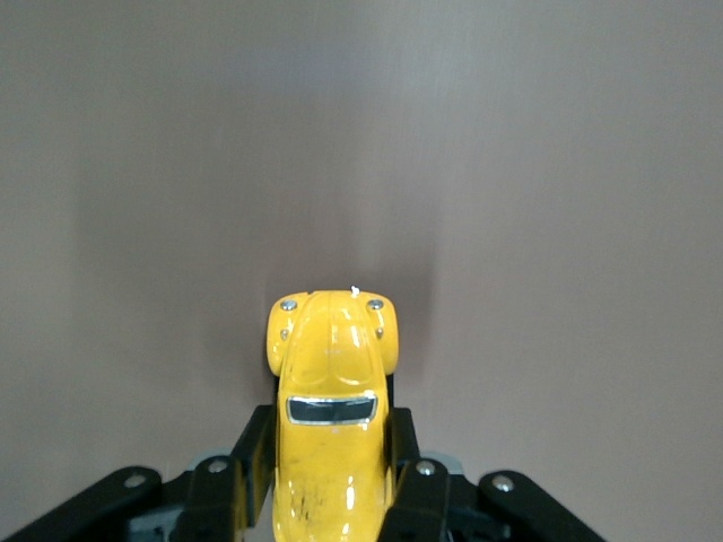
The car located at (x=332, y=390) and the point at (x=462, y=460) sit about seven centimetres from each other.
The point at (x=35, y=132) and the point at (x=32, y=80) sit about two centimetres from each other.
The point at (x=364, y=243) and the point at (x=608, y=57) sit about twelve centimetres from each other.
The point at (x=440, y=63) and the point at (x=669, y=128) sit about ten centimetres from each other.
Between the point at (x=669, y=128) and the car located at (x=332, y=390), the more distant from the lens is the point at (x=669, y=128).
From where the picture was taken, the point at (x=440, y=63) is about sixteen centimetres away.
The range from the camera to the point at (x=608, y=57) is seventeen centimetres.
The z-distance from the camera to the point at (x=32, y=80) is sixteen centimetres.
